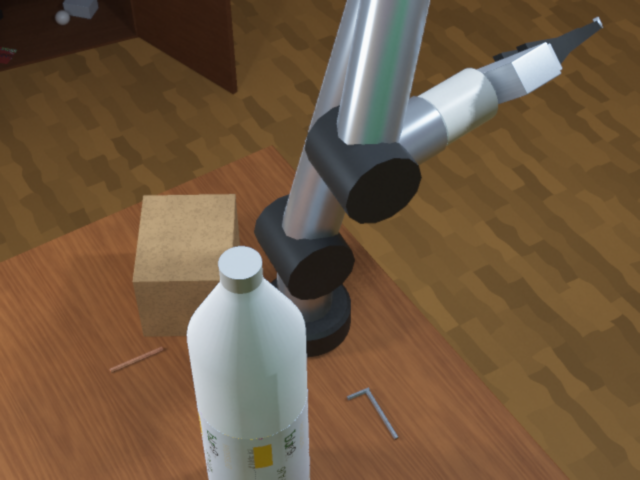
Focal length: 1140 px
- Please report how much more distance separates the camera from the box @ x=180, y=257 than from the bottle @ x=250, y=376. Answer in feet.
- approximately 0.9 ft
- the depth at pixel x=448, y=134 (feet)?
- approximately 3.1 ft
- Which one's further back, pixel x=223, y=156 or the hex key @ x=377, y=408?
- pixel x=223, y=156
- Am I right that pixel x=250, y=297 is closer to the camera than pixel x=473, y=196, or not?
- yes
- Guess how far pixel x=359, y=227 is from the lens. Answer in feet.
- approximately 7.6 ft
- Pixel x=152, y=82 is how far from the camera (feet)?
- approximately 8.7 ft
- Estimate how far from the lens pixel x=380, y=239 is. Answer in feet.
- approximately 7.6 ft
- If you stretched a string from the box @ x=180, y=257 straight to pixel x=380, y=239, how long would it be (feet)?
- approximately 4.1 ft
